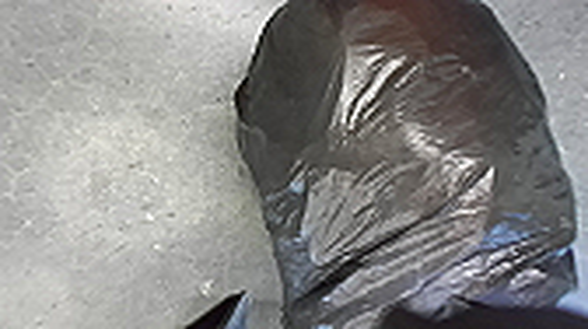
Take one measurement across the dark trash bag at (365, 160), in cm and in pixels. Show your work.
Physical size ~ 21.2 cm
Edges: (254, 174), (550, 137)
Size in pixels = sqrt((550 - 254)**2 + (174 - 137)**2) = 298 px
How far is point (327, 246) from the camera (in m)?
0.215
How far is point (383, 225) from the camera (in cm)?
19.8
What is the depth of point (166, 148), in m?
0.361
